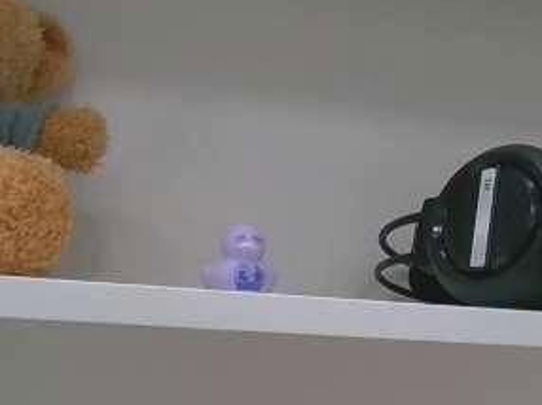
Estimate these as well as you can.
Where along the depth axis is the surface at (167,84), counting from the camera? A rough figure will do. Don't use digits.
fifty-nine centimetres
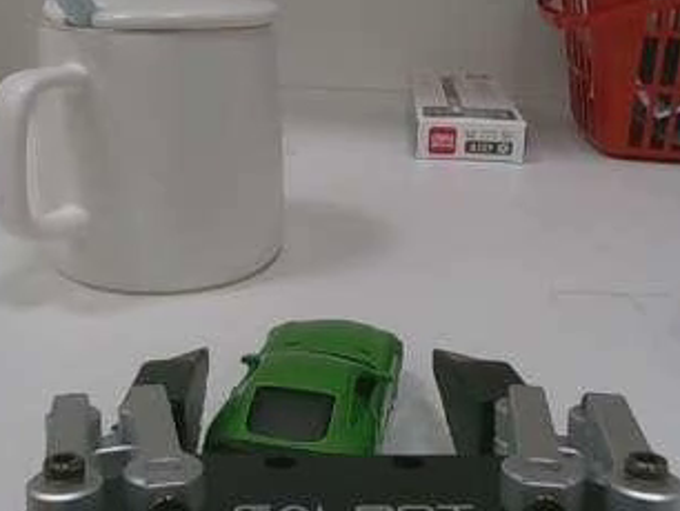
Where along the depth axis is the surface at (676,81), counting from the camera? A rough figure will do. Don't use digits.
forty-five centimetres
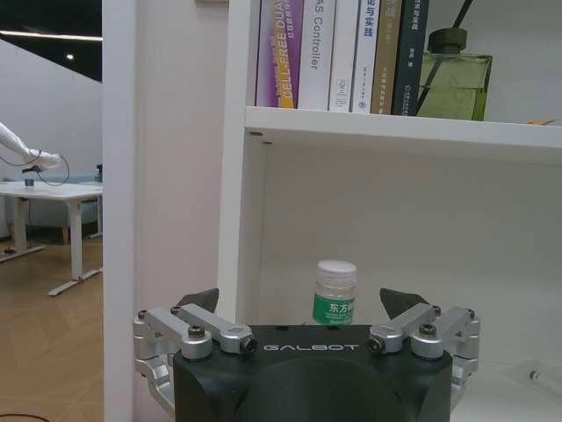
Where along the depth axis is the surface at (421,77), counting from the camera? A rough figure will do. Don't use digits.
thirty-nine centimetres
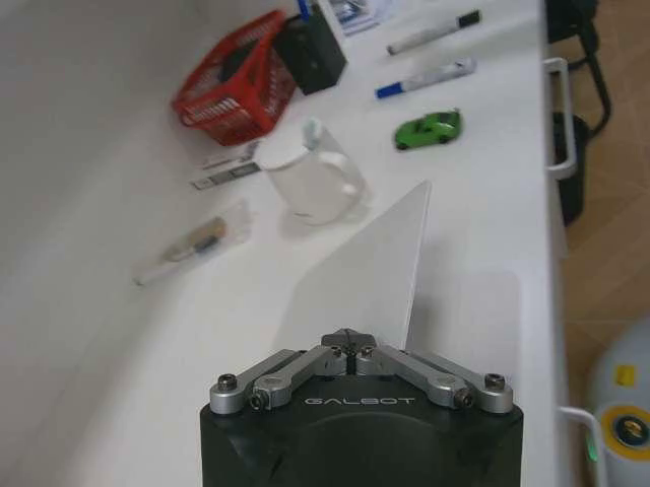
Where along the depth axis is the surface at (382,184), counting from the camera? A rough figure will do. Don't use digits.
fifty-one centimetres
